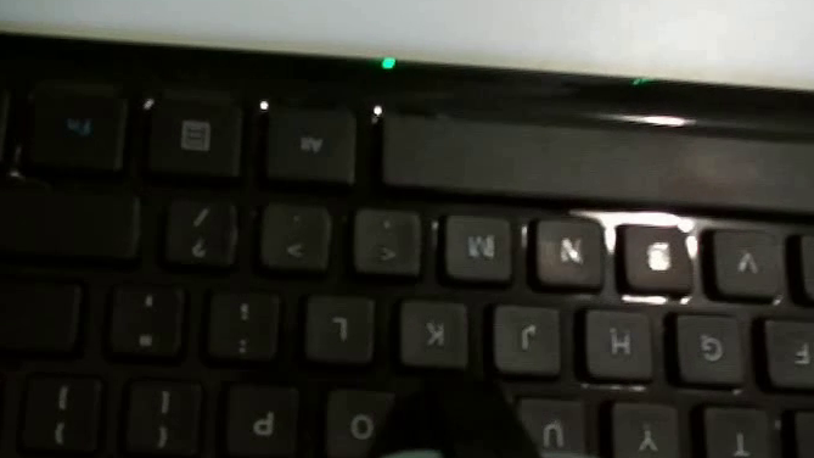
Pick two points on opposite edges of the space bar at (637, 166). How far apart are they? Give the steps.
True span ≈ 1.7 cm
Endpoints: (635, 206), (640, 131)
Apparent span = √((640 - 635)² + (206 - 131)²) = 75 px
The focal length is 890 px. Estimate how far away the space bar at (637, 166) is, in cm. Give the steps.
Distance = focal length · true span / apparent span = 890 · 1.7 / 75 = 20.2 cm
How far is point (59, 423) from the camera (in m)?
0.168
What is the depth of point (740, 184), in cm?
19.0
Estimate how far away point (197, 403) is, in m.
0.170
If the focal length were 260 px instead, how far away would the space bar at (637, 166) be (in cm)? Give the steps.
Distance = focal length · true span / apparent span = 260 · 1.7 / 75 = 5.9 cm
